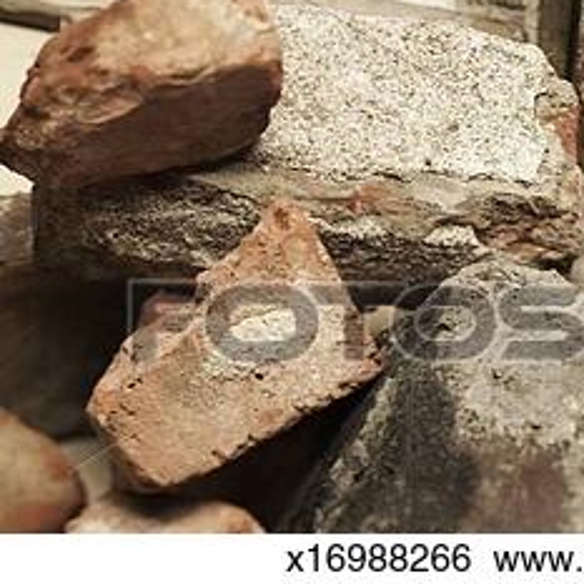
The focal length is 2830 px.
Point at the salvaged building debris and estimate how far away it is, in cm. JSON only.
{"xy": [362, 164], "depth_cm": 102.3}
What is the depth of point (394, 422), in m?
0.97
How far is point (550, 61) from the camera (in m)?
1.10
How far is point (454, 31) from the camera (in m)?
1.09
